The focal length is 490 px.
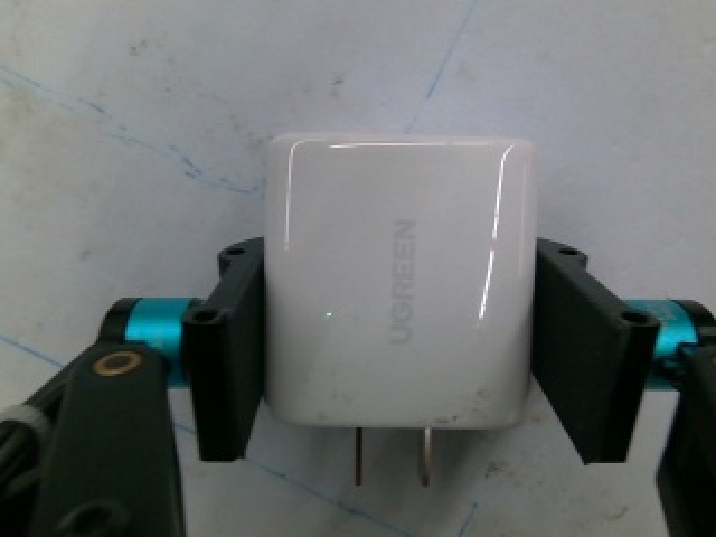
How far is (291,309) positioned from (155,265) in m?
0.050

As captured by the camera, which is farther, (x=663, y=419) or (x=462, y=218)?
(x=663, y=419)

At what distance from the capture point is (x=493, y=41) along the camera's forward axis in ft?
0.347

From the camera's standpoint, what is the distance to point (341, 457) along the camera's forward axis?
0.360ft

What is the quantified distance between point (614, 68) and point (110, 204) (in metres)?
0.115

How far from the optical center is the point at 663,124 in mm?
107

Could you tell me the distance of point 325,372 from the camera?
0.240 ft

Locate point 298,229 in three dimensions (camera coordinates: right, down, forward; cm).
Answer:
(-0.9, -0.6, 7.2)

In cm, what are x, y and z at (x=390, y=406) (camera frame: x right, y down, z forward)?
(0.5, 2.1, 7.3)

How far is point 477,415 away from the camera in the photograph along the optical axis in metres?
0.074

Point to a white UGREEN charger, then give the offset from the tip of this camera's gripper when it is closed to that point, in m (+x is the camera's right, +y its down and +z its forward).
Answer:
[399,283], offset (-0.003, 0.000, -0.040)

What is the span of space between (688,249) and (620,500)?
0.192ft

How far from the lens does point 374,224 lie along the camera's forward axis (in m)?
0.071

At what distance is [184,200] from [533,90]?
0.080 metres

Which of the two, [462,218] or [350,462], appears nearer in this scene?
[462,218]

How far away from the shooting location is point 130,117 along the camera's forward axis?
4.17 inches

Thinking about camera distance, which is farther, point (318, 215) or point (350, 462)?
point (350, 462)

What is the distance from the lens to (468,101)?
106 mm
